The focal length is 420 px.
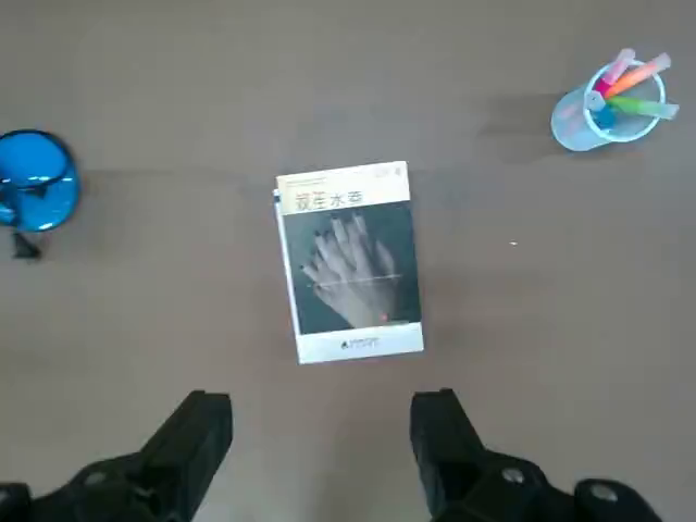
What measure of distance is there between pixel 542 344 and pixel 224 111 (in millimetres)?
561

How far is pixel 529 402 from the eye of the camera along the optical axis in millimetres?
624

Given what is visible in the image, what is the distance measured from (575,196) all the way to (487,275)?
0.163 metres

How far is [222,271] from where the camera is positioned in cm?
61.0

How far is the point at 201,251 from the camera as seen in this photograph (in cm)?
60.7

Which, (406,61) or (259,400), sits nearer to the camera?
(406,61)

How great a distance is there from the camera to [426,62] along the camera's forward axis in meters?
0.564

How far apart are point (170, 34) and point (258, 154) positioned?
200 mm

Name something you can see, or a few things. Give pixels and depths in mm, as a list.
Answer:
- book (348, 262): 553 mm

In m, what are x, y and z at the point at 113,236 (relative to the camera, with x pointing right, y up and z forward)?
(-0.346, 0.042, 0.608)

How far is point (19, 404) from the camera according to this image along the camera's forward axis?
2.120 ft

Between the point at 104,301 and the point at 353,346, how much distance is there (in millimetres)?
377

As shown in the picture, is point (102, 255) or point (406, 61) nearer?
point (406, 61)

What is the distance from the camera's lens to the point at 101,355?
63.2 cm

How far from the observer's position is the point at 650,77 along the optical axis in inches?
18.69

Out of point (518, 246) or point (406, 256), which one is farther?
point (518, 246)

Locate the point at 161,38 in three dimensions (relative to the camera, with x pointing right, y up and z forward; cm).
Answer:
(-25.9, 31.0, 56.9)

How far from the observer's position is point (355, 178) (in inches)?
21.25
